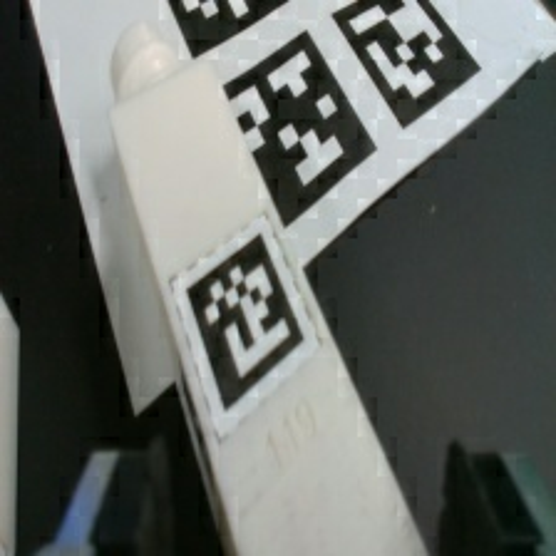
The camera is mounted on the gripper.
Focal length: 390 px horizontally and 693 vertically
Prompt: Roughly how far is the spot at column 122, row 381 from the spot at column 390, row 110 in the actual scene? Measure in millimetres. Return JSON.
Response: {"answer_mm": 115}

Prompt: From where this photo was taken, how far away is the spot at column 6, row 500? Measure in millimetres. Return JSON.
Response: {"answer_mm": 96}

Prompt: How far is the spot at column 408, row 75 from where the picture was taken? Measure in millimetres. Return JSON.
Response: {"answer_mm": 167}

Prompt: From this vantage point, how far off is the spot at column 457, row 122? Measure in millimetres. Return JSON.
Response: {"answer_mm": 159}

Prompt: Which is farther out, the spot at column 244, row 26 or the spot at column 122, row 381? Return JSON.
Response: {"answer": "spot at column 244, row 26"}

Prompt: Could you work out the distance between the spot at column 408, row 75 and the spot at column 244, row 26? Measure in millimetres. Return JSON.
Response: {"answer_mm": 72}

